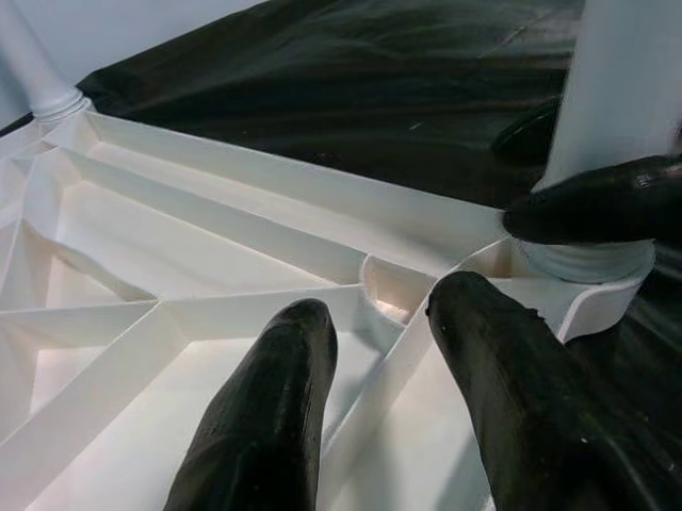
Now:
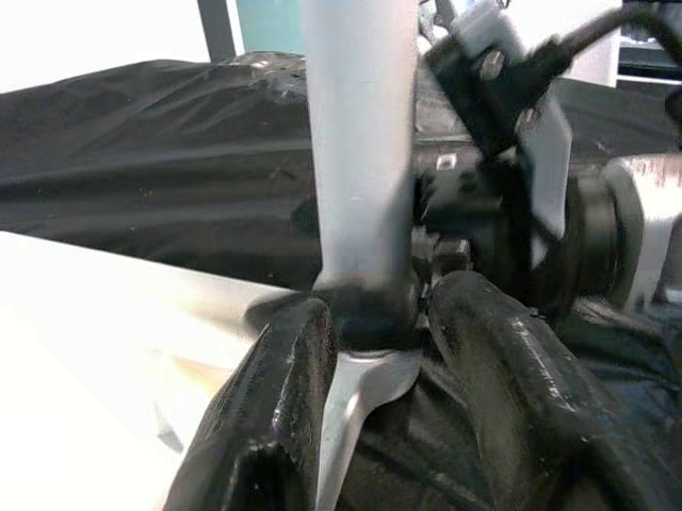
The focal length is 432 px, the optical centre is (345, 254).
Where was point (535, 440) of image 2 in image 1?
on the gripper
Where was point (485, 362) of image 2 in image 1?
on the gripper
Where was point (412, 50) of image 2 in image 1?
out of view
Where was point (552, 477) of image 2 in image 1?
on the gripper
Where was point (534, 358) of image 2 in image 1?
on the gripper
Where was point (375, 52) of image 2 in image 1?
out of view
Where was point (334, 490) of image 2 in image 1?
hidden
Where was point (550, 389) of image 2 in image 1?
on the gripper
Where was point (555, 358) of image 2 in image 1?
on the gripper
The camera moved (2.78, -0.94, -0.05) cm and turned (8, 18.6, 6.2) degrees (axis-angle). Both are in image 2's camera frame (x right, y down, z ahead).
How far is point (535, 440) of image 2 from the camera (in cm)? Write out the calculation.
Match in image 1: it moves with the camera, so can't triangulate
Estimated depth ≈ 5.8 cm
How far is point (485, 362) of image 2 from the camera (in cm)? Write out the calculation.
Match in image 1: it moves with the camera, so can't triangulate
Estimated depth ≈ 7.1 cm
